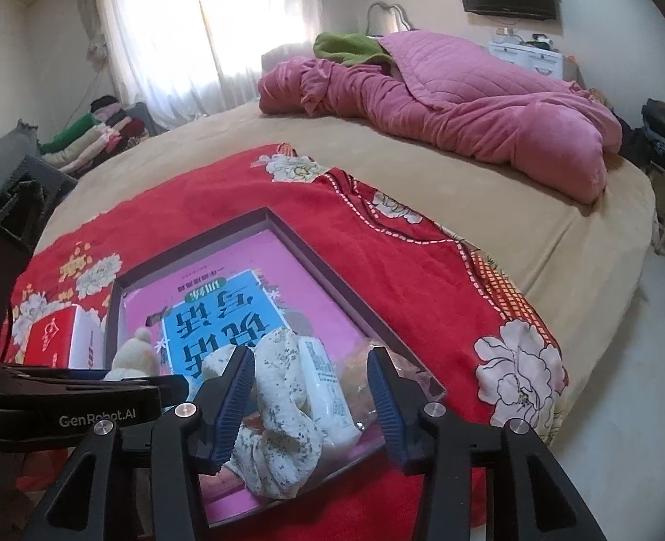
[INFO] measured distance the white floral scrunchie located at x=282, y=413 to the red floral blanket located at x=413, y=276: 0.189 metres.
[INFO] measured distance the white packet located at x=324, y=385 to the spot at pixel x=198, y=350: 0.144 metres.
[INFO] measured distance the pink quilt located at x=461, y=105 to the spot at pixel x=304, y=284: 0.467 metres.
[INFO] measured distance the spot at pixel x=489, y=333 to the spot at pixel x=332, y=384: 0.139 metres.
